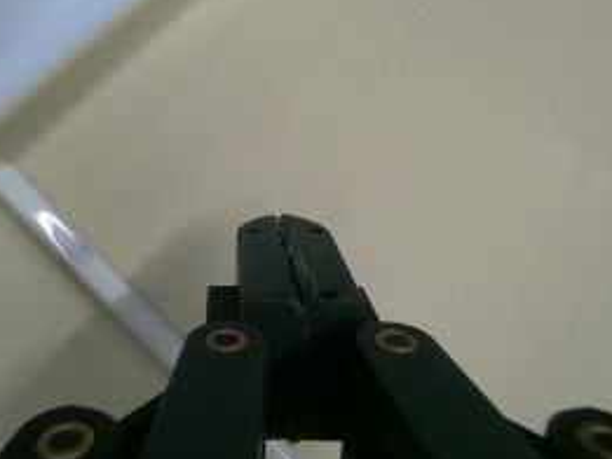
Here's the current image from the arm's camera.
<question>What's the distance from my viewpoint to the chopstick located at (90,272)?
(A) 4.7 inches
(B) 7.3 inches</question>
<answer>(A) 4.7 inches</answer>
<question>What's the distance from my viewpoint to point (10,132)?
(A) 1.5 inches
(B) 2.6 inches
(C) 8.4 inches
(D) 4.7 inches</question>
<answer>(D) 4.7 inches</answer>
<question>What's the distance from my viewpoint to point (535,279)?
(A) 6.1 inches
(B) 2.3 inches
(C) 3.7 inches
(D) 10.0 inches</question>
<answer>(A) 6.1 inches</answer>
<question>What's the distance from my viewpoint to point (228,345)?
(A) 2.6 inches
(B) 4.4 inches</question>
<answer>(A) 2.6 inches</answer>
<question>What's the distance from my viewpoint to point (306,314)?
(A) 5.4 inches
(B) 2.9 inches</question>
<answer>(B) 2.9 inches</answer>
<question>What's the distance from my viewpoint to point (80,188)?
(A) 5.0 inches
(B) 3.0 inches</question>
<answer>(A) 5.0 inches</answer>
